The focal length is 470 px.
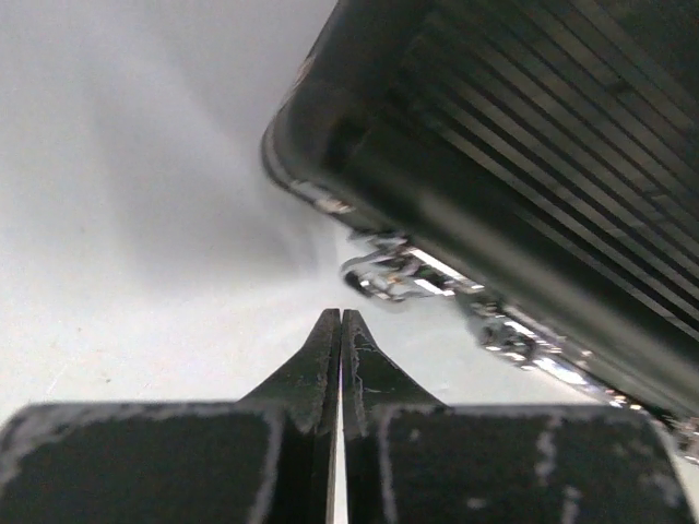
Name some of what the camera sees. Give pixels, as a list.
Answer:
- silver latch (398, 274)
- ribbed briefcase (592, 142)

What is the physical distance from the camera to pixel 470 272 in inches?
4.43

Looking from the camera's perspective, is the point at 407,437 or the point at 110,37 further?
the point at 110,37

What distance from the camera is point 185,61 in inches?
5.68

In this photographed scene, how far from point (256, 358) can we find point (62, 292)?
2.50 inches

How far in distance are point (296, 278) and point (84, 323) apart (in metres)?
0.068

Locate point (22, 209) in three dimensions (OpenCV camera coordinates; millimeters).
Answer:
(-96, -16, 136)

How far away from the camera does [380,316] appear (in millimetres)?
173

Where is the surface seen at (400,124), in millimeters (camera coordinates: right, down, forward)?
(10, -28, 94)

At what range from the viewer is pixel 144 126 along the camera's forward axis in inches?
5.63

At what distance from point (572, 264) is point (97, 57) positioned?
0.144 metres

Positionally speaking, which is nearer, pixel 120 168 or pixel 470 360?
pixel 120 168

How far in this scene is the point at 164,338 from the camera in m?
0.152

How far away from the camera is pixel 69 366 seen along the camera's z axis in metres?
0.145

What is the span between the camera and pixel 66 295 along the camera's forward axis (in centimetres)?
14.2

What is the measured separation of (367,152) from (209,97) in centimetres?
7.8

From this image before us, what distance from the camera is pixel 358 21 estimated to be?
0.092 metres
